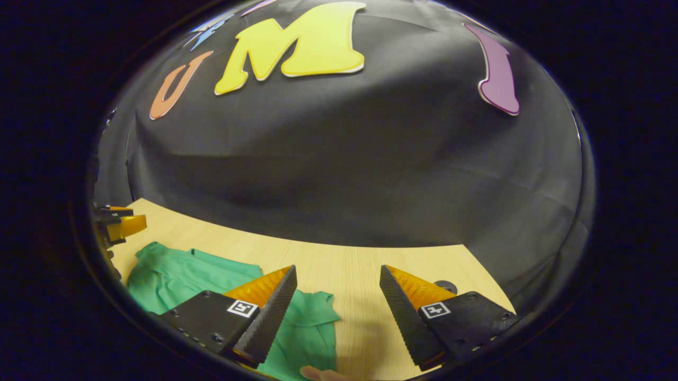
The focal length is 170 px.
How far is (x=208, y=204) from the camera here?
13.07 inches

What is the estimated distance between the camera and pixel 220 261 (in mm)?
214

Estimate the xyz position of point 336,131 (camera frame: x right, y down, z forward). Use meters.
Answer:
(-0.007, -0.112, 0.245)

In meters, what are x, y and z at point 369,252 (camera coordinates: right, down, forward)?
(0.055, 0.124, 0.304)

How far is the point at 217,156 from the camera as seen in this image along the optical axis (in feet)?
0.902

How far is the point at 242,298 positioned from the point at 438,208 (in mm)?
326

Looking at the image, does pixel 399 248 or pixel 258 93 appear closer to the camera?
pixel 258 93

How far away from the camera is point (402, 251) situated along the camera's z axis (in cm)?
30.8

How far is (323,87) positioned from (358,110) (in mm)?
73

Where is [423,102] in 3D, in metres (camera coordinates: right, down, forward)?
(0.130, -0.166, 0.205)

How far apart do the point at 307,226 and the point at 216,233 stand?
213 mm

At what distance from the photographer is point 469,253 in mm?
290

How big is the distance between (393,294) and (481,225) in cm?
33.1

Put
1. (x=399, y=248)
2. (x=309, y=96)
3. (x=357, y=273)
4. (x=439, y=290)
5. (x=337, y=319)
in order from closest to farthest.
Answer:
(x=439, y=290)
(x=337, y=319)
(x=309, y=96)
(x=357, y=273)
(x=399, y=248)

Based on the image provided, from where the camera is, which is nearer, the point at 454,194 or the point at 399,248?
the point at 454,194

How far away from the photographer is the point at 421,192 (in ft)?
0.900

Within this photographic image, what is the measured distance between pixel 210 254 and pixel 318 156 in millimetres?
285

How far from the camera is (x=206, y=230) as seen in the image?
0.286m

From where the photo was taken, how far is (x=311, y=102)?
225mm

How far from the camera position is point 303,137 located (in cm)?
25.2

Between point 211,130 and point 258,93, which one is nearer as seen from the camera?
point 258,93

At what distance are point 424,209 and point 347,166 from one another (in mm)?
168

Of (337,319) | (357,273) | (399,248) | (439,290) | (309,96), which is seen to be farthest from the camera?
(399,248)
